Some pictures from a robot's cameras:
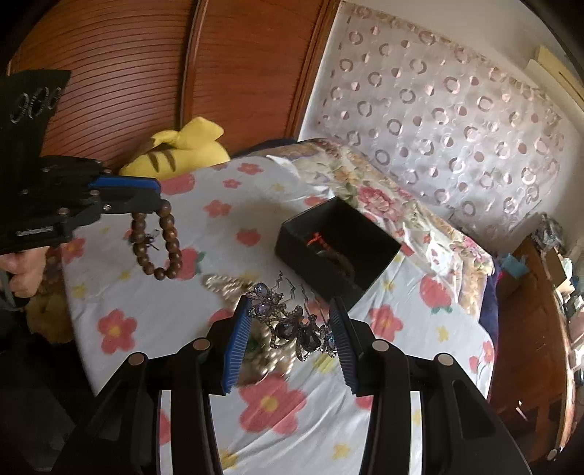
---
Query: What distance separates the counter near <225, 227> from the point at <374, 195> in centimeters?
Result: 95.3 cm or so.
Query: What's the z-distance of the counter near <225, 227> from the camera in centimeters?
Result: Approximately 32.4 cm.
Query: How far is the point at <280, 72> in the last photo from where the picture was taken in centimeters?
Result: Looks like 88.8 cm.
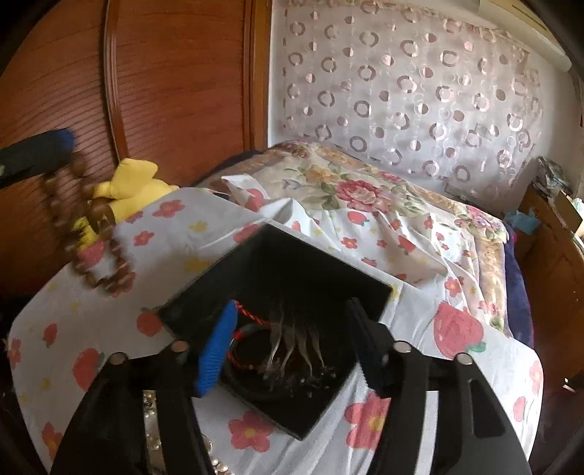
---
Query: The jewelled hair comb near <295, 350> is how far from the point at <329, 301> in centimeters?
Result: About 5.5 cm, straight-line.
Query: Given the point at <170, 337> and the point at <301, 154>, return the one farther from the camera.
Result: The point at <301, 154> is the farther one.
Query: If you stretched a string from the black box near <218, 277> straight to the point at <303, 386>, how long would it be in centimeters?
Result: That's roughly 11.2 cm.
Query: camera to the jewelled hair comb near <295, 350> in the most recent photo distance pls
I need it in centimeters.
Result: Around 17.0 cm.
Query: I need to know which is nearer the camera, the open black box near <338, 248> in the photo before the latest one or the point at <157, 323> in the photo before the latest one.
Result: the point at <157, 323> in the photo before the latest one
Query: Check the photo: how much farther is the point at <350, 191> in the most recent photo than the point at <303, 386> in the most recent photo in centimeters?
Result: Roughly 77.2 cm.
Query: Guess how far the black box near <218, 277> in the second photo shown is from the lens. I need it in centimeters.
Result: That's 17.9 cm.
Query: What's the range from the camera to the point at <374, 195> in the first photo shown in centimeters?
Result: Roughly 108.5 cm from the viewpoint.
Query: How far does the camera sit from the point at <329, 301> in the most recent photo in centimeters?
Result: 19.8 cm or so.
